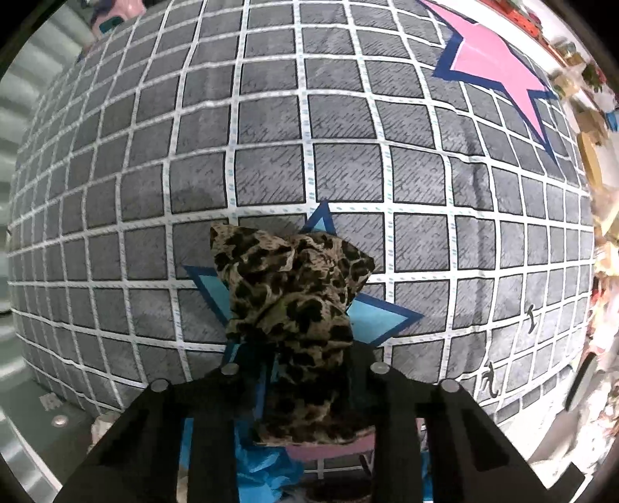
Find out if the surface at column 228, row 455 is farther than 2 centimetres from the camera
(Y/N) Y
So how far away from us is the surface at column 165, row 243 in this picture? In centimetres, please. 10.3 centimetres
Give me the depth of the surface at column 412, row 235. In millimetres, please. 104 millimetres
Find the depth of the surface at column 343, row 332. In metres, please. 0.084 metres
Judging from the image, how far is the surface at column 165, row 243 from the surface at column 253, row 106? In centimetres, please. 8.1 centimetres
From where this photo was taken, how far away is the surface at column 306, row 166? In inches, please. 4.0 inches
